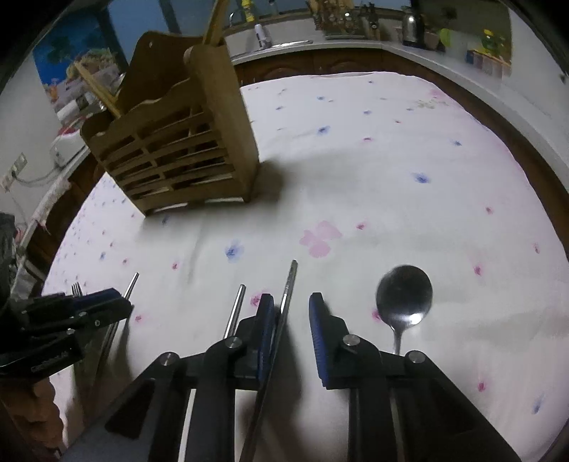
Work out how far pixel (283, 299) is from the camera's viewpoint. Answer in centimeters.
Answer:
13.2
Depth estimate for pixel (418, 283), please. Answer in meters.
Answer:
0.107
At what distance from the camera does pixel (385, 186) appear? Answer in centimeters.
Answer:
16.7
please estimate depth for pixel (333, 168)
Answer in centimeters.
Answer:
19.1
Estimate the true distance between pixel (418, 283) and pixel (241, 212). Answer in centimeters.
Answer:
14.5
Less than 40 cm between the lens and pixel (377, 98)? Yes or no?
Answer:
yes
